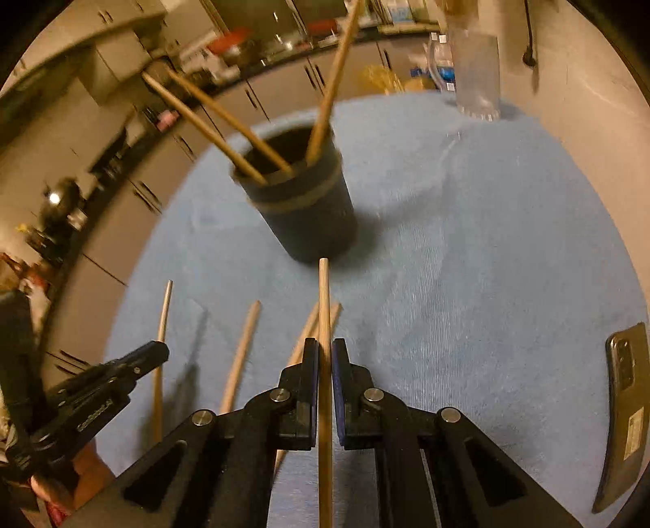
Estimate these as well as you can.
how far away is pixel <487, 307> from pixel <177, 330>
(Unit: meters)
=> Somewhere around 0.294 meters.
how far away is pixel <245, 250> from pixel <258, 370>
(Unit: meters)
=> Somewhere around 0.134 meters.
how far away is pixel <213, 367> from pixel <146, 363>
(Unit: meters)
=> Somewhere around 0.064 meters.
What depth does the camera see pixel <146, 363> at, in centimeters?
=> The camera is 15.4 centimeters from pixel <146, 363>.
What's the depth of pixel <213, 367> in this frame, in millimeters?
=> Estimated at 202 millimeters.
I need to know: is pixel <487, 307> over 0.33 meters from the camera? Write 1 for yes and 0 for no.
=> 0
